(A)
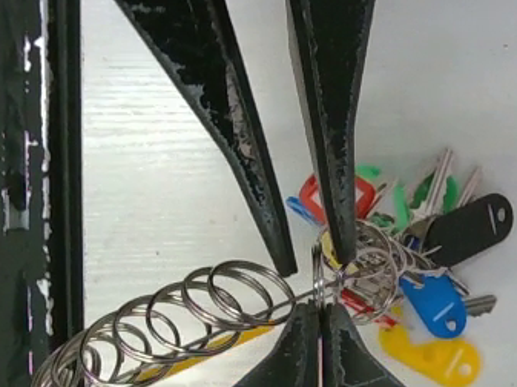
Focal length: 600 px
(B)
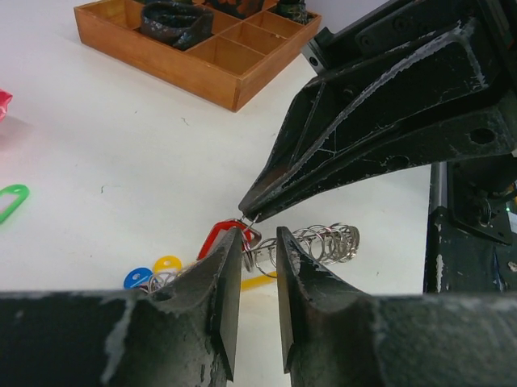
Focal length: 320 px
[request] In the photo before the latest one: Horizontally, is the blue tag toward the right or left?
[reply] right
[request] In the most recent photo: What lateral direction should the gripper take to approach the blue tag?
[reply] left
